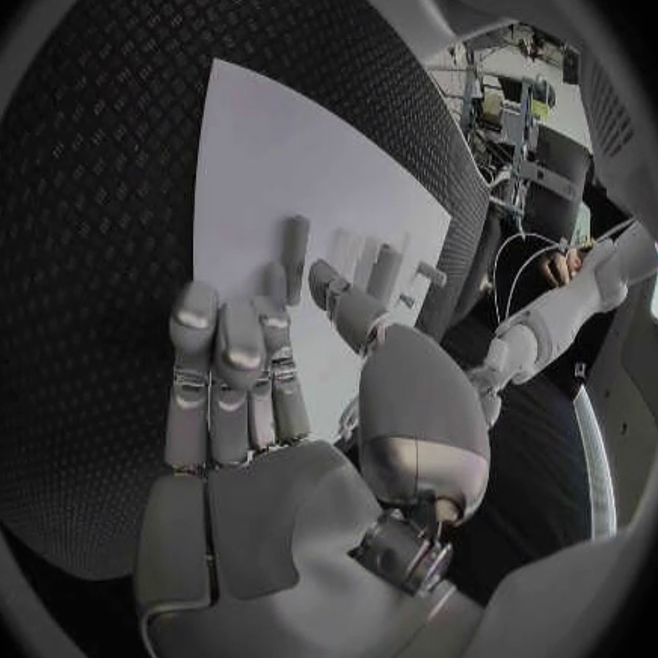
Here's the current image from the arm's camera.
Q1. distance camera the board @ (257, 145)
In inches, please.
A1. 3.7 in

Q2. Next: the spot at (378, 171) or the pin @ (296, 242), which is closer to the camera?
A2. The pin @ (296, 242)

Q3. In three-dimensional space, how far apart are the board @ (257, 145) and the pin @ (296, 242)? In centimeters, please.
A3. 5.6 cm

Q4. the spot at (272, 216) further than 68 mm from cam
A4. Yes

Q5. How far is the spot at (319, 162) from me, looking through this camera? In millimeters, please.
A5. 126 mm

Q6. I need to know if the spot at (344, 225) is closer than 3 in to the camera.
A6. No

